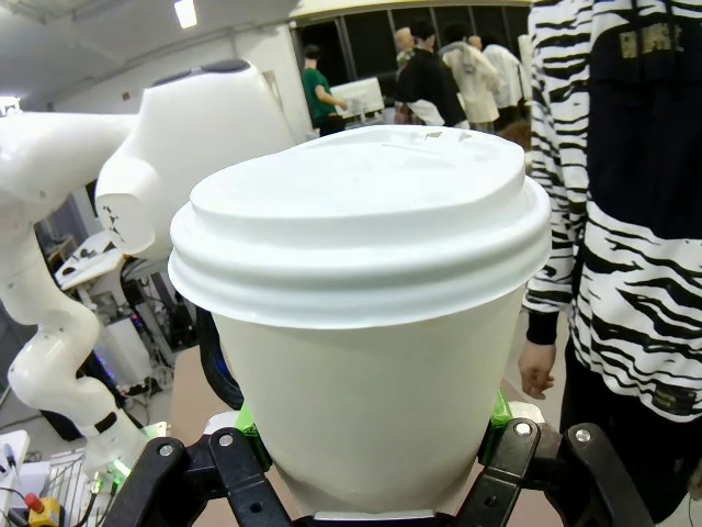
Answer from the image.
The distance between the lens and the spot at (256, 37) is 18.1 ft.
Between the spot at (437, 60) and the spot at (144, 36), the greater distance from the camera belongs to the spot at (144, 36).
The spot at (92, 249) is at a depth of 7.6 ft.
Out of the spot at (92, 371) and the spot at (493, 78), the one further from the camera is the spot at (493, 78).
The z-distance from the camera to the spot at (98, 108) is 16.1 ft.
